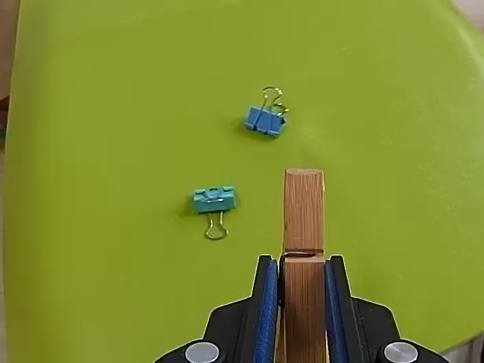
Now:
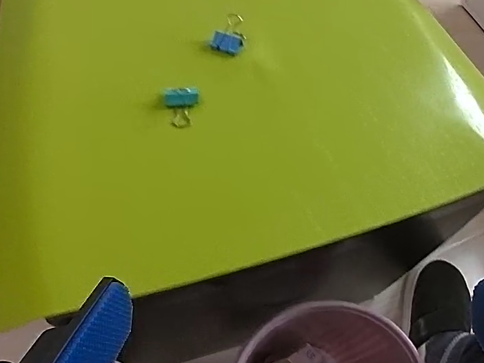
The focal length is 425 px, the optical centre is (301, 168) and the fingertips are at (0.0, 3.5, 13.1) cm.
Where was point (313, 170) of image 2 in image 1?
[377, 285]
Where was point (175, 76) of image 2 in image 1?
[207, 169]
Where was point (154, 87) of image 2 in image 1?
[183, 188]
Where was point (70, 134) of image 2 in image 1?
[89, 252]
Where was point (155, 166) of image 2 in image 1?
[188, 291]
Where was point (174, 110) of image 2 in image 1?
[206, 218]
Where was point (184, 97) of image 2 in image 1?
[216, 202]
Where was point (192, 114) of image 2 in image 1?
[228, 221]
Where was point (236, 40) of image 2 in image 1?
[275, 118]
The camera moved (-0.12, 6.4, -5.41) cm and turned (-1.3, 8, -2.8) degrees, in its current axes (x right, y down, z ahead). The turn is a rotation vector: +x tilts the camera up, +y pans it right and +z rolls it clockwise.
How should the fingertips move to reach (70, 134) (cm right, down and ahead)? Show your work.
In image 1: (89, 252)
Lens distortion: too large to triangulate
Depth ≈ 27.5 cm
Right of the camera ≈ -16.8 cm
Down from the camera ≈ -2.4 cm
From the fingertips = (right, down, depth) - fingertips = (-16.8, -2.4, 27.5) - (0.0, 3.5, 13.1) = (-16.8, -5.9, 14.4) cm
Is that point where the fingertips would close? no
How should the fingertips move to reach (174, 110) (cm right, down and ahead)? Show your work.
In image 1: (206, 218)
Lens distortion: small
Corrected for the turn = (206, 218) rotated by (1.3, -8, 2.8) degrees = (139, 204)
Disparity in y = 204 - 110 = 94 px
Pixels from centre = 204 - 168 = 36 px
Depth = (focal length · move down - pixels from centre · move ahead) / disparity = (425 · 6.4 - 36 · (-5.41)) / 94 = (2720 - (-194.76)) / 94 = 2914.76 / 94 = 31.0 cm
Right of the camera ≈ -9.7 cm
Down from the camera ≈ -4.4 cm
From the fingertips = (right, down, depth) - fingertips = (-9.7, -4.4, 31.0) - (0.0, 3.5, 13.1) = (-9.7, -7.9, 17.9) cm
Is that point where the fingertips would close? no
